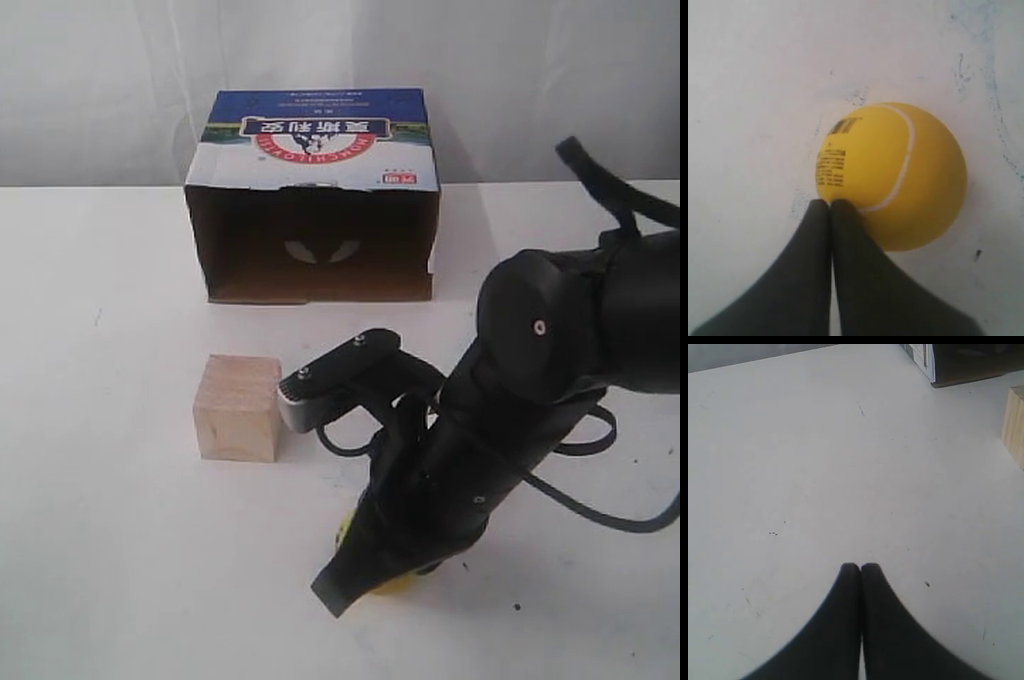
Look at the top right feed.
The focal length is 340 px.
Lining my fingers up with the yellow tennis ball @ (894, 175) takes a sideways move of 24 mm to the right.
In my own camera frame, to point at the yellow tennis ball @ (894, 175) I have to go up.
